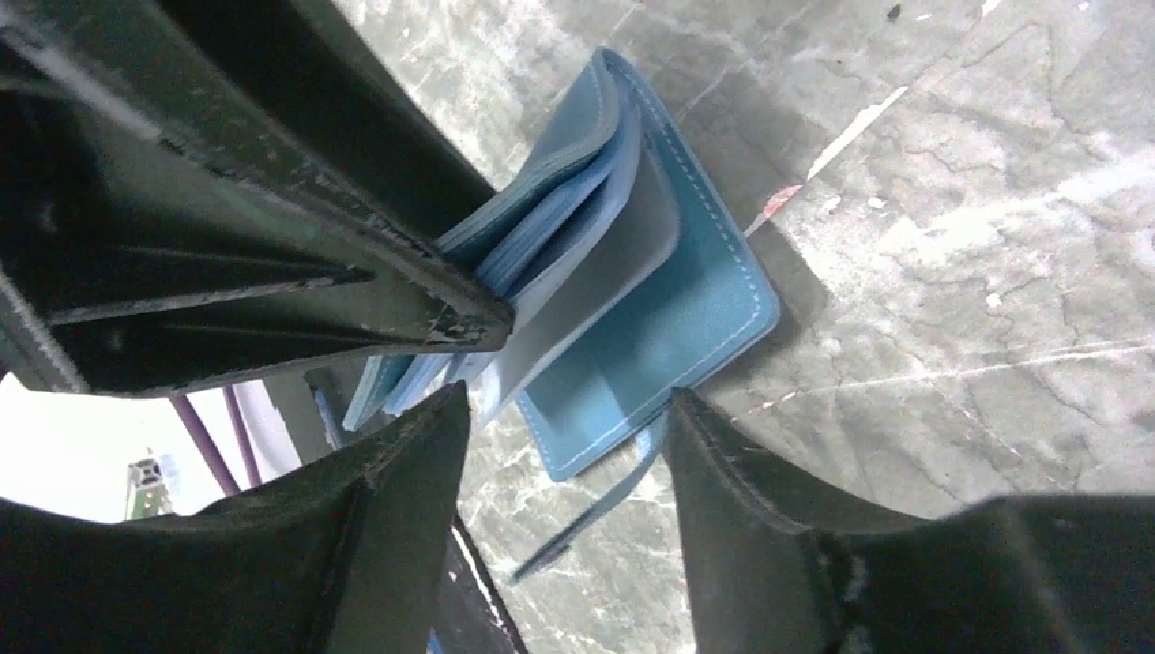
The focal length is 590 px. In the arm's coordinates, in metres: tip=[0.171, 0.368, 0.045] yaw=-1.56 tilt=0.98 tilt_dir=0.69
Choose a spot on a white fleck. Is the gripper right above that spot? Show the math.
White fleck: pixel (872, 112)
Spot straight below the gripper: (624, 381)
Offset right in the picture ≈ 0.059 m
Offset up in the picture ≈ 0.066 m
Picture right, in the arm's axes = (cos(yaw), sin(yaw)) = (cos(-1.56), sin(-1.56)) = (0.011, -1.000)
Picture up, in the arm's axes = (-sin(yaw), cos(yaw)) = (1.000, 0.011)
Move = offset right × picture right + offset up × picture up = 0.059 × (0.011, -1.000) + 0.066 × (1.000, 0.011) = (0.067, -0.058) m
Goal = tip + move = (0.171, 0.368) + (0.067, -0.058) = (0.238, 0.310) m
Length of the move = √(0.067² + (-0.058)²) = 0.089 m
Lined up (within 0.02 m)? 0.089 ≥ 0.02, so no
